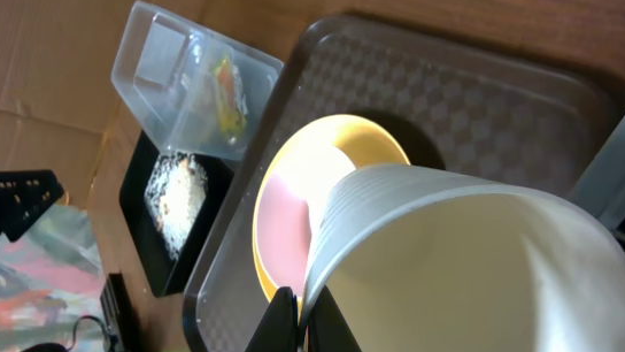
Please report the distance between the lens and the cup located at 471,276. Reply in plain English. Roughly 5.6 inches.
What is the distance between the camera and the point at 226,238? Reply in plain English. Around 17.3 inches.
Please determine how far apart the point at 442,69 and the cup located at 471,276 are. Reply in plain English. Just about 7.3 inches.
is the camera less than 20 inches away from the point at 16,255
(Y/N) N.
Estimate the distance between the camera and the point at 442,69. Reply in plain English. Its depth is about 11.0 inches.
